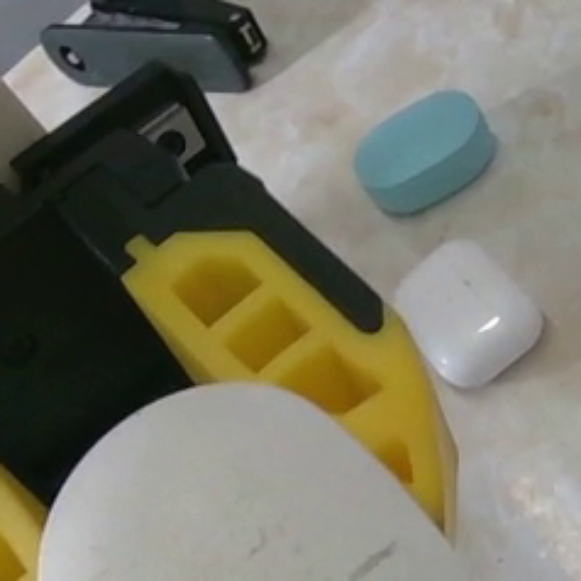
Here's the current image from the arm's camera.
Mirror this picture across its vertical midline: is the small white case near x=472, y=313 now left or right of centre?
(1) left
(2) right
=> (1)
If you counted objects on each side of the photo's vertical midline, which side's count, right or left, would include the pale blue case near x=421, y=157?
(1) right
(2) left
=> (1)
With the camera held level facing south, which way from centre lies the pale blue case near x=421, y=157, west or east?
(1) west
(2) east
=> (1)
